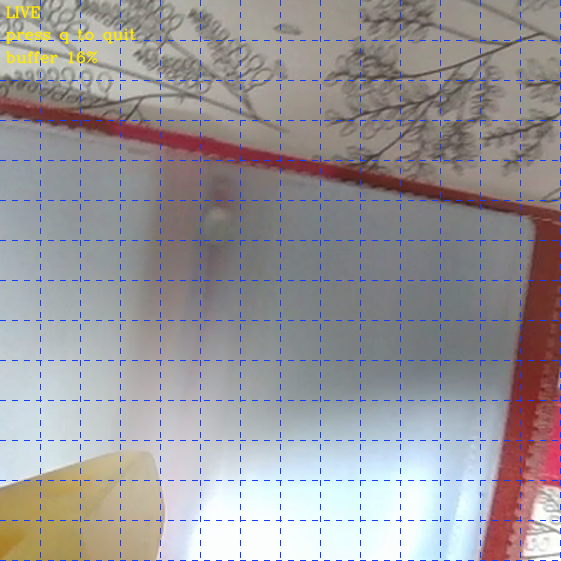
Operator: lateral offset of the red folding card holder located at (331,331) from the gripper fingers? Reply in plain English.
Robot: Compared with the fingertips, the red folding card holder located at (331,331) sits off to the side by 0.3 inches to the left.
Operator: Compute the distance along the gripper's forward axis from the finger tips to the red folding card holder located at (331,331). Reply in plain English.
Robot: The axial distance from the jaws to the red folding card holder located at (331,331) is 1.8 inches.
